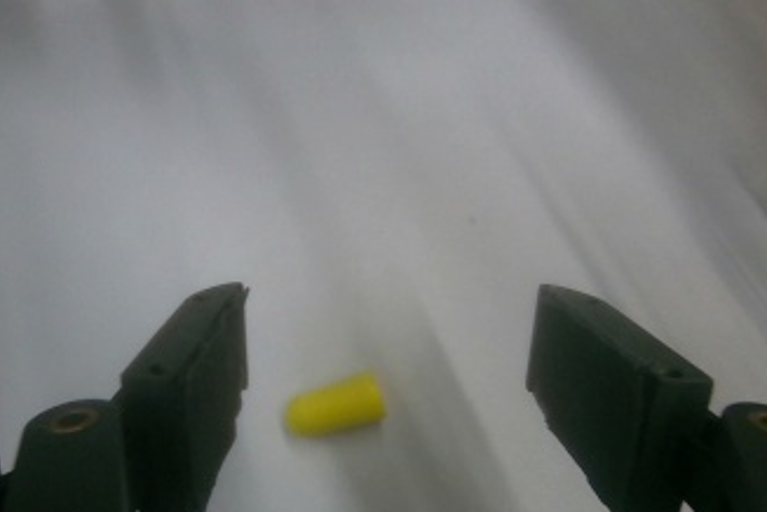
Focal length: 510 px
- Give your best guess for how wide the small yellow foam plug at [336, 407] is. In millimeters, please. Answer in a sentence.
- Measured across, the small yellow foam plug at [336, 407] comes to 11 millimeters.
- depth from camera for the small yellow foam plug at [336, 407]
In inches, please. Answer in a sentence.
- From the lens, the small yellow foam plug at [336, 407] is about 4.8 inches away.
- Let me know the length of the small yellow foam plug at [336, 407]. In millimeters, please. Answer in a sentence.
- The real-world length of the small yellow foam plug at [336, 407] comes to approximately 24 millimeters.
